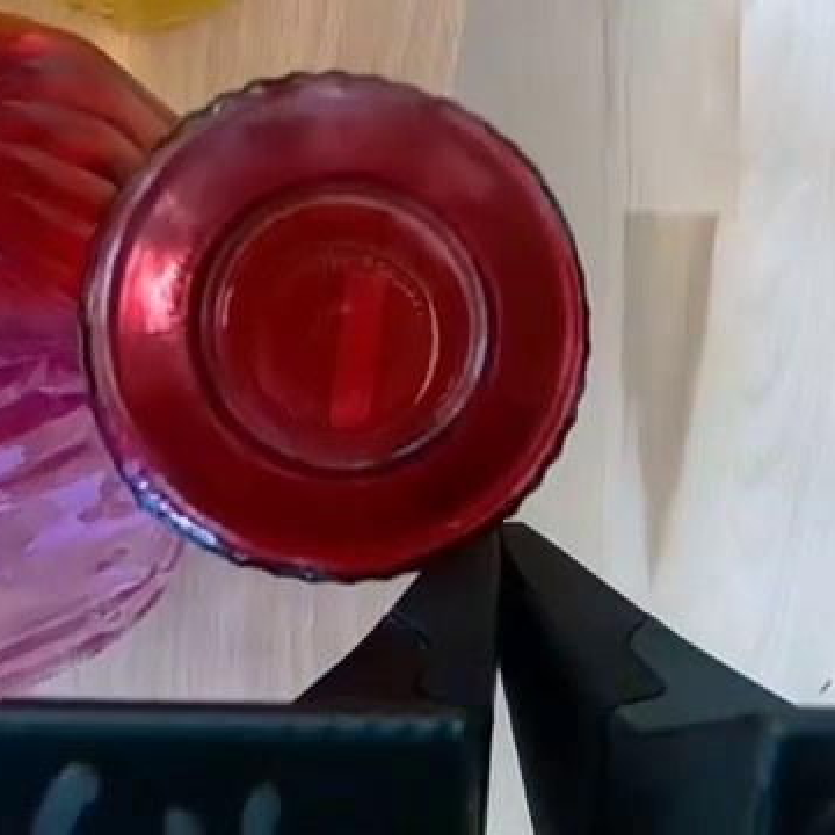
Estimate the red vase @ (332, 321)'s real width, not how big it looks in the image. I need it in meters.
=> 0.061 m
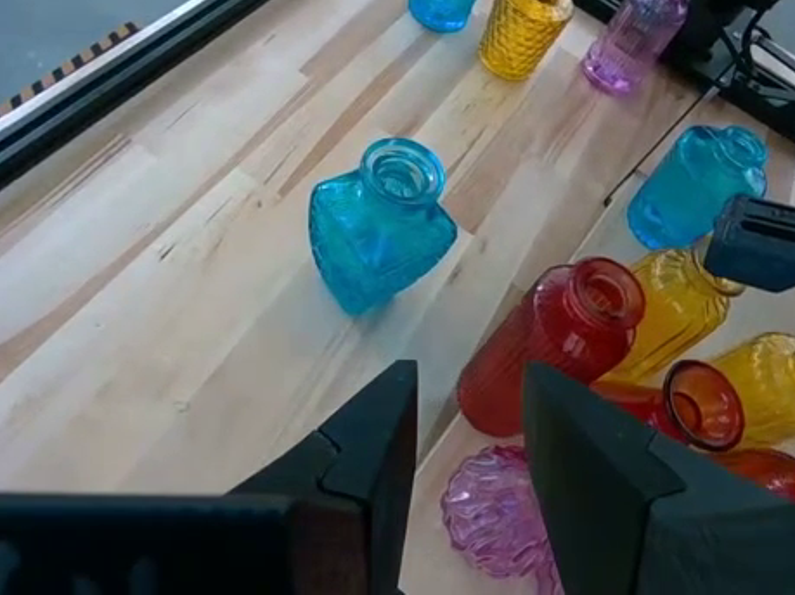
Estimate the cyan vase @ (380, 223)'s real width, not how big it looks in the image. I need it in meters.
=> 0.077 m
